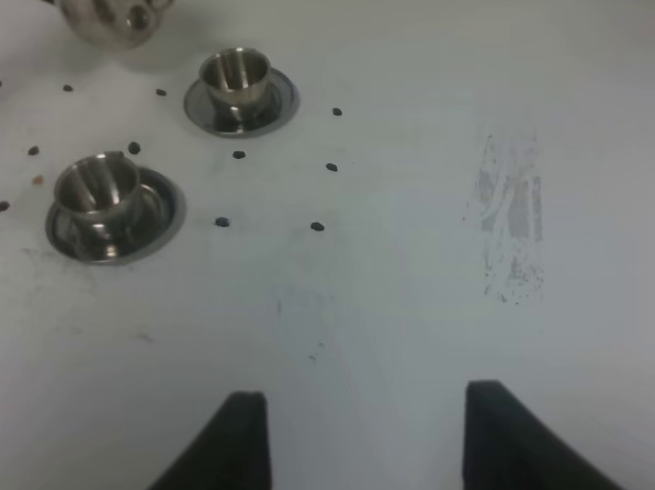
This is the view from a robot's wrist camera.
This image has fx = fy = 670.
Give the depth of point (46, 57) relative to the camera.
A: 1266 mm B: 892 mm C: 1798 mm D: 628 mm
D: 628 mm
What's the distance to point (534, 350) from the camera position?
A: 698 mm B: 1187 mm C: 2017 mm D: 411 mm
D: 411 mm
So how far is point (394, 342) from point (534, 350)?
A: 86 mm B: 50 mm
A: 86 mm
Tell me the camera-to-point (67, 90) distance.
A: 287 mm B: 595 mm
B: 595 mm
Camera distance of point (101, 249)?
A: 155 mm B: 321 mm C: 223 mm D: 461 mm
D: 461 mm
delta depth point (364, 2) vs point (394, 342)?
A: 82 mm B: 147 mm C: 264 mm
C: 264 mm
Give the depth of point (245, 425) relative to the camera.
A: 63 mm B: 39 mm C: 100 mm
C: 100 mm
